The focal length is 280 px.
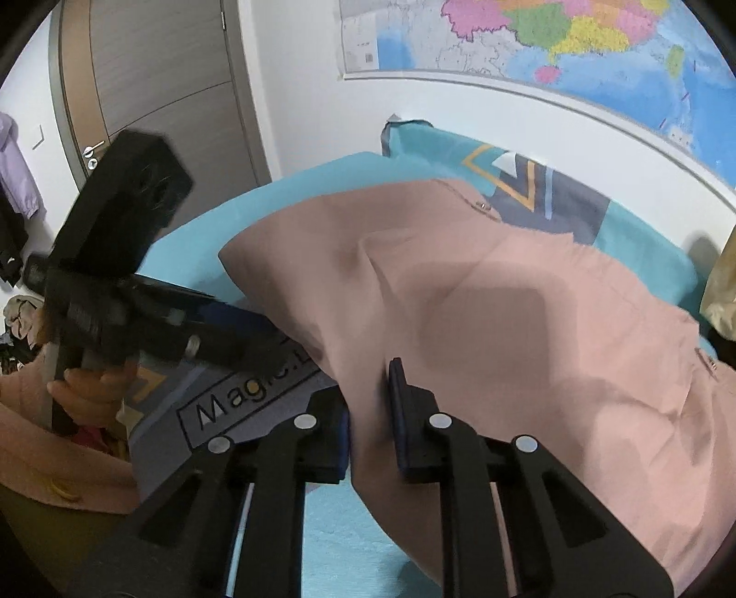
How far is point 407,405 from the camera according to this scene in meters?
0.084

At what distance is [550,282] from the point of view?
0.479ft

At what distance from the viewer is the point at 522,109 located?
27.1cm

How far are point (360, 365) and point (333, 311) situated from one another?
0.030 meters

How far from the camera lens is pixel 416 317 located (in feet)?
0.475

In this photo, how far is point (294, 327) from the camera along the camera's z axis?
125 millimetres

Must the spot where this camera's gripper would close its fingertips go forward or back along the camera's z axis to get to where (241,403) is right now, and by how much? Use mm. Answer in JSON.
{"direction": "forward", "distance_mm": 29}

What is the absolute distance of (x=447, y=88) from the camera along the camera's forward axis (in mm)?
347

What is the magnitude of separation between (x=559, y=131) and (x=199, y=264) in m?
0.447

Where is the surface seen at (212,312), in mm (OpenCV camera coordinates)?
(-101, 9, 164)

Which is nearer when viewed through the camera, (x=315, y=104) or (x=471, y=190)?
(x=471, y=190)

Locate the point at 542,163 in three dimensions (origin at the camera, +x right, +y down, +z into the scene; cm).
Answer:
(22.7, -17.7, 29.1)

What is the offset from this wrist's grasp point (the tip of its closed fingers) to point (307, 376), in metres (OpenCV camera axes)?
(-0.038, 0.011, 0.038)

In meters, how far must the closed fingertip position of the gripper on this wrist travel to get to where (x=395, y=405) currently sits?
0.044

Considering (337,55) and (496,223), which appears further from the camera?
(337,55)

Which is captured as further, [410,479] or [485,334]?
[485,334]

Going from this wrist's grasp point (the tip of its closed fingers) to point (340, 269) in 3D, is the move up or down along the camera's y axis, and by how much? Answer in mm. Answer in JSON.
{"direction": "up", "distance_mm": 52}

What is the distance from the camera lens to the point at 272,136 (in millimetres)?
1130

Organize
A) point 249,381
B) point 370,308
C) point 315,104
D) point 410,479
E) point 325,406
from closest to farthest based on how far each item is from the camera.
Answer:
point 410,479
point 325,406
point 370,308
point 249,381
point 315,104

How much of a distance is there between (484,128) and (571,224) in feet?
0.619

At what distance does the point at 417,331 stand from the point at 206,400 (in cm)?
14.4

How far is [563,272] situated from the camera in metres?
0.150

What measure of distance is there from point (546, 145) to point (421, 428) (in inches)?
14.62

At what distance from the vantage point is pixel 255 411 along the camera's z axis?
154mm

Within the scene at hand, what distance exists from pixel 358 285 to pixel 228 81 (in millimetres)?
1289

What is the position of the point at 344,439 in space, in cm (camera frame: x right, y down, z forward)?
(-0.7, 4.0, 7.3)

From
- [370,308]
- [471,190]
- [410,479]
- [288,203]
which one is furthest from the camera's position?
[288,203]
